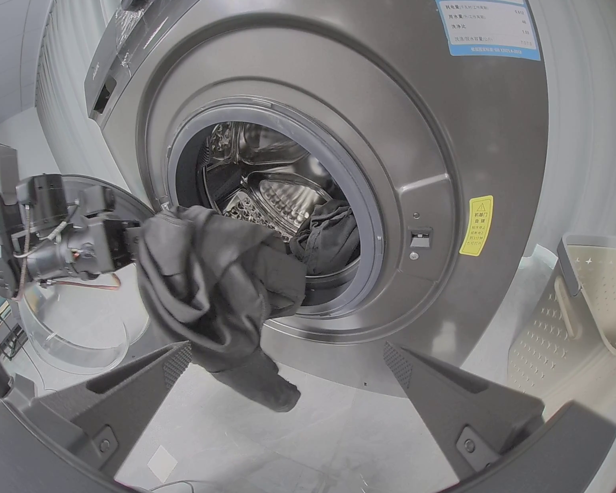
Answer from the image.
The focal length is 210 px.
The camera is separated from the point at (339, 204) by 43.9 cm.
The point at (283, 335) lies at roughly 41.5 cm from the camera.
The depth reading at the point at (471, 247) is 15.2 cm.
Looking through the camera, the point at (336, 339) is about 33.7 cm away.
